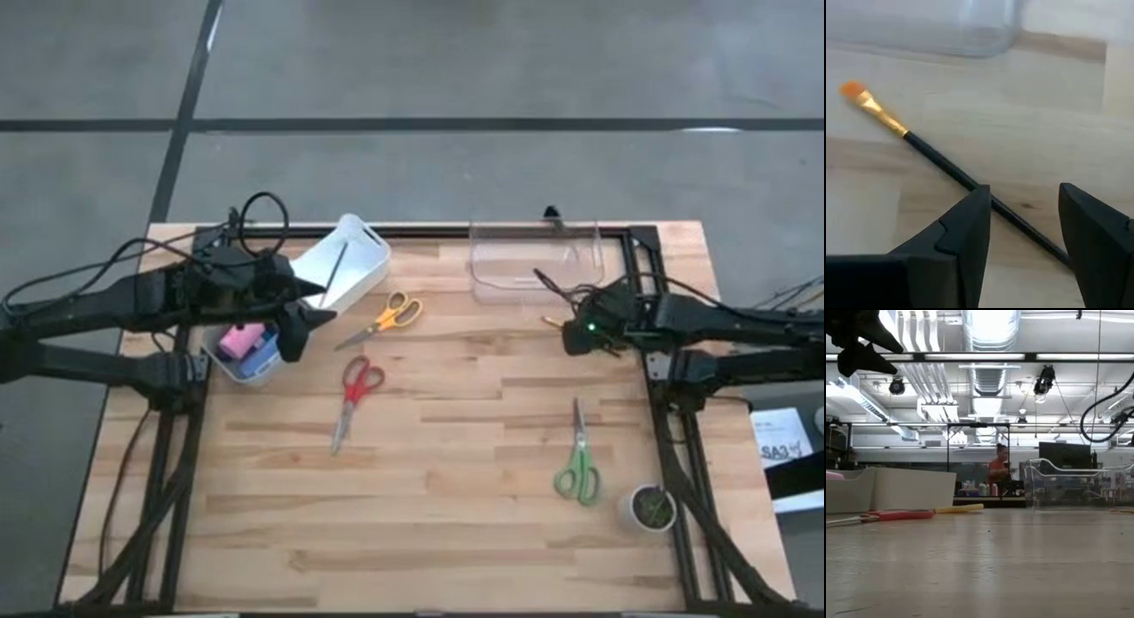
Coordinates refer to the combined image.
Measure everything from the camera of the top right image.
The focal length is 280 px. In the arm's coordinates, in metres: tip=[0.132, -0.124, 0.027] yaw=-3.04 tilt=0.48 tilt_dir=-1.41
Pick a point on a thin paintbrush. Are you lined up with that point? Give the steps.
Thin paintbrush: pixel (937, 162)
Where the gripper would land: (1026, 196)
Offset right in the image: about -0.049 m
Offset up in the image: about 0.018 m
Image right, in the arm's axes = (cos(yaw), sin(yaw)) = (cos(-3.04), sin(-3.04)) = (-0.995, -0.101)
Image up, in the arm's axes = (-sin(yaw), cos(yaw)) = (0.101, -0.995)
Move = offset right * image right + offset up * image up = -0.049 * (-0.995, -0.101) + 0.018 * (0.101, -0.995) = (0.051, -0.013) m
New position = tip + move = (0.132, -0.124) + (0.051, -0.013) = (0.183, -0.137) m
Length of the move = sqrt(0.051^2 + (-0.013)^2) = 0.053 m
Lined up (within 0.02 m)? 0.053 >= 0.02, so no
